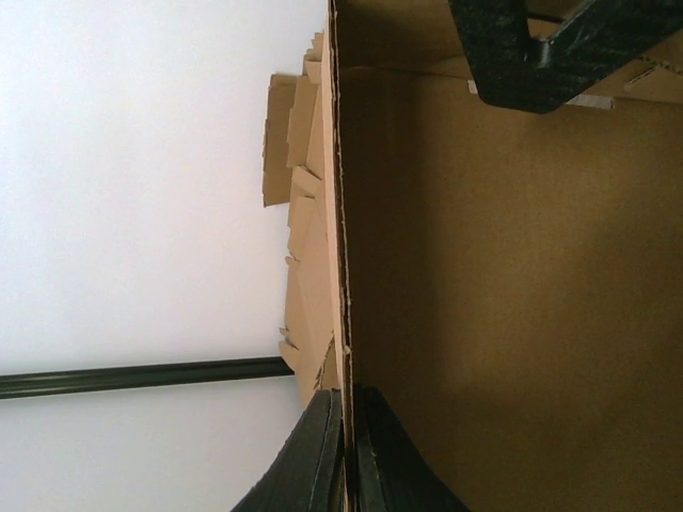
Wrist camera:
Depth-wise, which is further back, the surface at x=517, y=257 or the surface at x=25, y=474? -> The surface at x=25, y=474.
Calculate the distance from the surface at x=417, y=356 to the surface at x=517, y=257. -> Approximately 3.8 centimeters.
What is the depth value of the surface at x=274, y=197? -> Approximately 64.1 centimeters.
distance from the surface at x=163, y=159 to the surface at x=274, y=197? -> Approximately 16.3 centimeters.
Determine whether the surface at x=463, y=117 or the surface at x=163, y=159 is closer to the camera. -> The surface at x=463, y=117.
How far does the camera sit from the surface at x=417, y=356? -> Approximately 10.3 centimeters.
